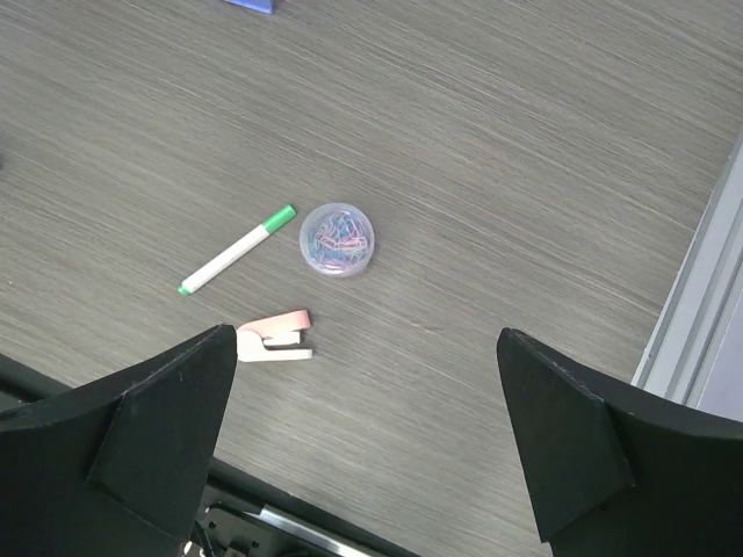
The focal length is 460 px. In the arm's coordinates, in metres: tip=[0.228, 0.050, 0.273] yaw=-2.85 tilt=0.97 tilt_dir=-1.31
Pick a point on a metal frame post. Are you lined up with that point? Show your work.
Metal frame post: at (702, 290)
Spot straight below the gripper: (355, 324)
Gap right in the image ≈ 0.335 m
Gap up in the image ≈ 0.034 m
Image right, in the arm's axes = (cos(yaw), sin(yaw)) = (cos(-2.85), sin(-2.85)) = (-0.958, -0.287)
Image up, in the arm's axes = (-sin(yaw), cos(yaw)) = (0.287, -0.958)
Move = gap right * image right + gap up * image up = 0.335 * (-0.958, -0.287) + 0.034 * (0.287, -0.958) = (-0.311, -0.129) m
Target = tip + move = (0.228, 0.050) + (-0.311, -0.129) = (-0.083, -0.079) m
Length of the move = sqrt((-0.311)^2 + (-0.129)^2) = 0.337 m
Lined up (within 0.02 m)? 0.337 >= 0.02, so no
